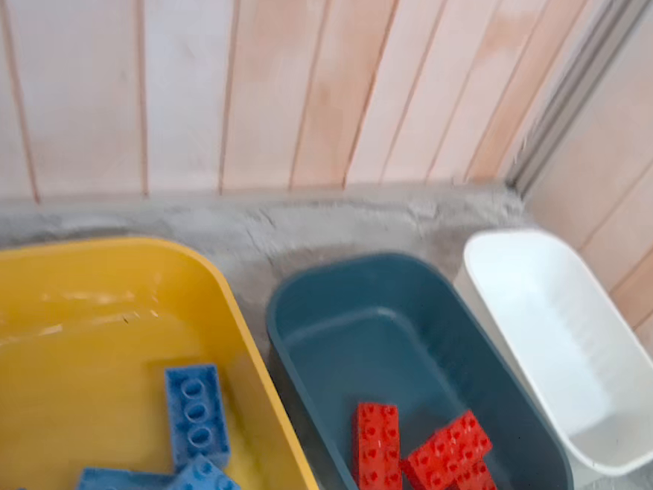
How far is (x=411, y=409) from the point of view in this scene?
0.41m

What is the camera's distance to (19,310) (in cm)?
37.0

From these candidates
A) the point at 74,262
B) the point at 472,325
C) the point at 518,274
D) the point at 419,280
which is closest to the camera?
the point at 74,262

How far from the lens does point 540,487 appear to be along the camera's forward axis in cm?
34.6

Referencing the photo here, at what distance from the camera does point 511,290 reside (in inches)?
21.05

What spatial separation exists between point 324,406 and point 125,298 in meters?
0.15

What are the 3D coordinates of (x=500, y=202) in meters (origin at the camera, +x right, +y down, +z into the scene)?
(0.233, -0.053, 0.648)

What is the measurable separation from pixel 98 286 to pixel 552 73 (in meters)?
0.55

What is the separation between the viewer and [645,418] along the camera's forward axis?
0.42 meters

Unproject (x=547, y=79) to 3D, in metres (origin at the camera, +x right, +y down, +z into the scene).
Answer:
(0.284, -0.201, 0.620)

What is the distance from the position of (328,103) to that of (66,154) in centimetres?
22.1

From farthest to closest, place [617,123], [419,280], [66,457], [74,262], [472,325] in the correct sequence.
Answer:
[617,123]
[419,280]
[472,325]
[74,262]
[66,457]

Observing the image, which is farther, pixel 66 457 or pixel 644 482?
pixel 644 482

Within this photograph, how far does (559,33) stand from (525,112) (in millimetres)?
102

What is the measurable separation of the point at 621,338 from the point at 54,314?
0.48 m

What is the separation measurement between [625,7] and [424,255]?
367 mm

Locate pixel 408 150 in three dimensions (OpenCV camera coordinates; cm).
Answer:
(10.2, -10.5, 61.5)

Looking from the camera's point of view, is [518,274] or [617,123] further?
[617,123]

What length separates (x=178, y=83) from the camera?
47.0 centimetres

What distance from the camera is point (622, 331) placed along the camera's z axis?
45.1 centimetres

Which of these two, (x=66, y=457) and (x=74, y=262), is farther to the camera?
(x=74, y=262)

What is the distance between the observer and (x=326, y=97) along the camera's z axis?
0.53 m

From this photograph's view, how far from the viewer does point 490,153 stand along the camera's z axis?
0.68 m
